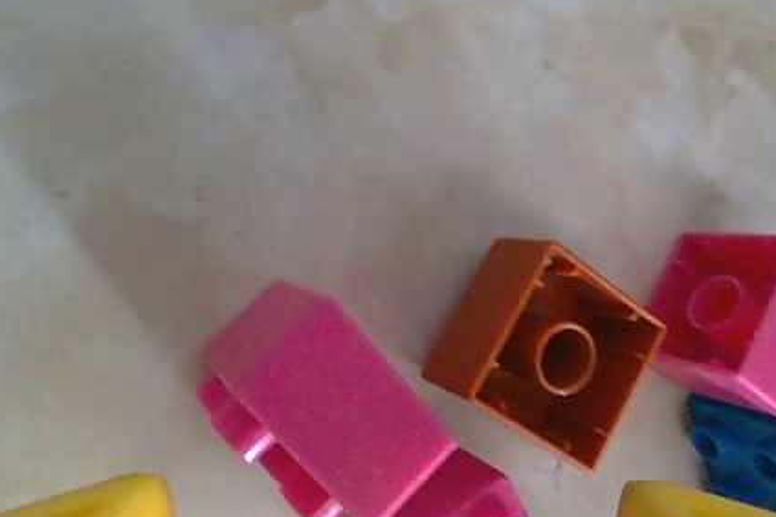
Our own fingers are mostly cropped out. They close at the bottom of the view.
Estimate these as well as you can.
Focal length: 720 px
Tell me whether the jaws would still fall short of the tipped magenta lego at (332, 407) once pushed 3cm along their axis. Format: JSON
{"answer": false}
